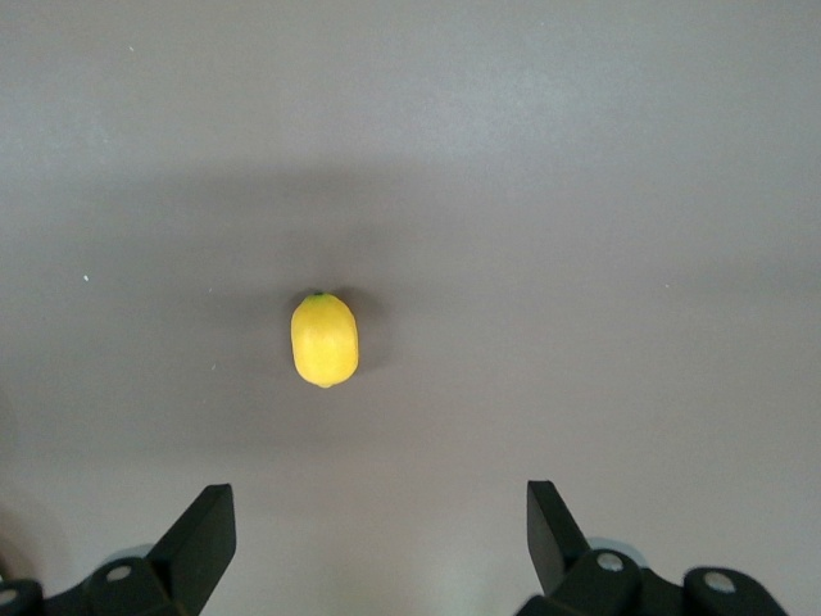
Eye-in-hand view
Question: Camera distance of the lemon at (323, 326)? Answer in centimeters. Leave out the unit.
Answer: 43.7

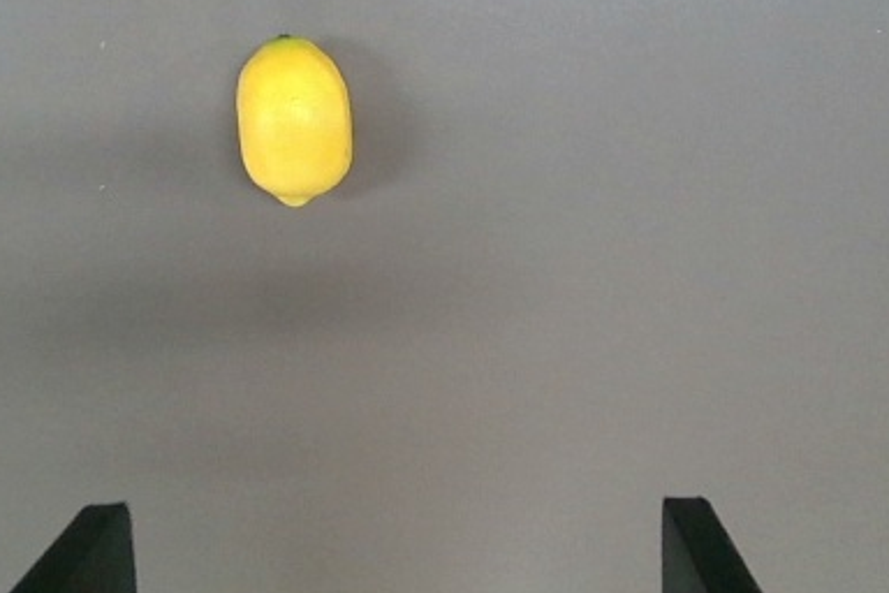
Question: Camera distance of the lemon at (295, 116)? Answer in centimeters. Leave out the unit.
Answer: 46.2

